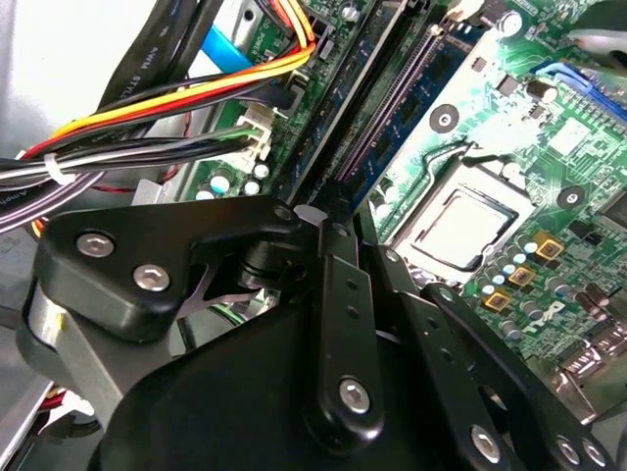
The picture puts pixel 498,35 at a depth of 13.9 cm.
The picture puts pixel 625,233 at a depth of 18.7 cm.
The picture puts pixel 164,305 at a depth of 7.1 cm.
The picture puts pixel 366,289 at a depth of 9.8 cm.
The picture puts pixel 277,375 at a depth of 7.2 cm.
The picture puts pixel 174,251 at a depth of 8.3 cm.
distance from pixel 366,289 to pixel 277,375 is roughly 3.5 cm
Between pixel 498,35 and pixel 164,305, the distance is 14.4 cm.
